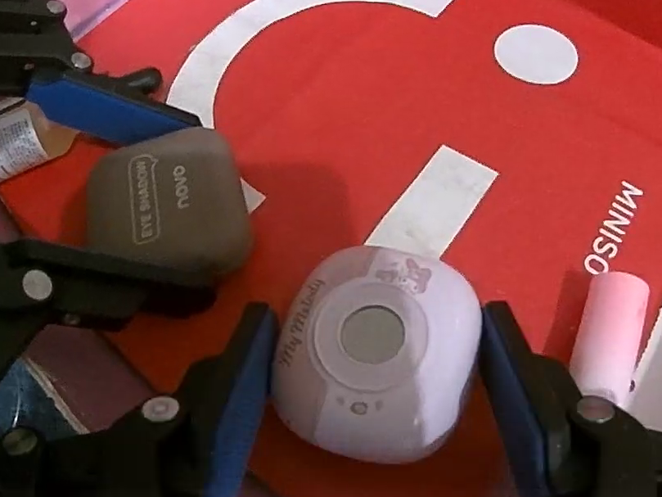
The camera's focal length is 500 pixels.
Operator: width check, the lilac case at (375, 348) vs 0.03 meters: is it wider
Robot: yes
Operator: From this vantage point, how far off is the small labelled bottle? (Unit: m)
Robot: ~0.140 meters
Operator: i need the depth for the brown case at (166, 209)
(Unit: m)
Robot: ~0.131 meters
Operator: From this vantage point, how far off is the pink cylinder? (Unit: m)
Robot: ~0.108 meters
